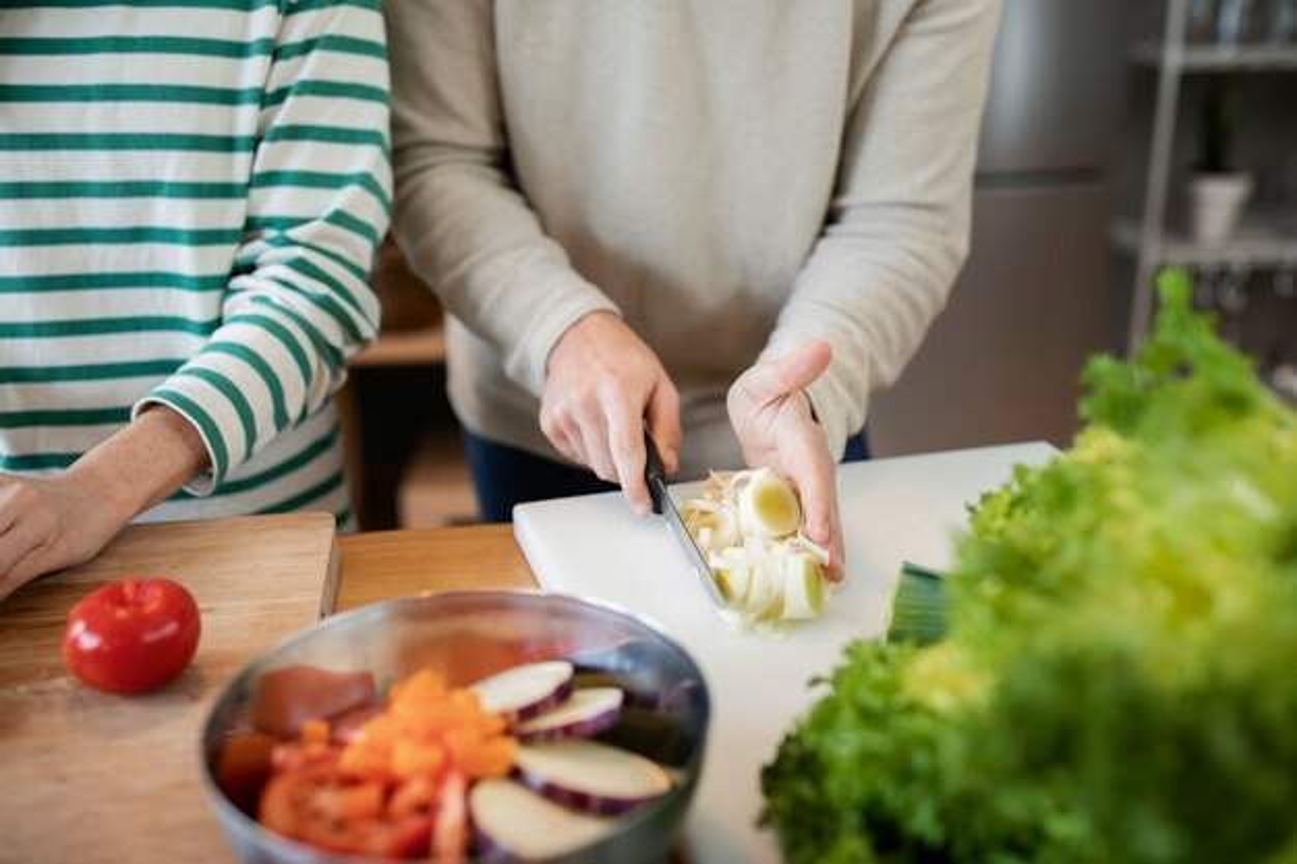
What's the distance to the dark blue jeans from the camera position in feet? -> 4.9 feet
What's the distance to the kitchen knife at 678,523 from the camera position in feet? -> 3.8 feet
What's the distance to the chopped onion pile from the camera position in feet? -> 3.7 feet
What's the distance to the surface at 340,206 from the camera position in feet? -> 4.2 feet
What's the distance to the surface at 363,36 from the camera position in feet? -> 4.1 feet
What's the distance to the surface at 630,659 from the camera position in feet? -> 3.1 feet
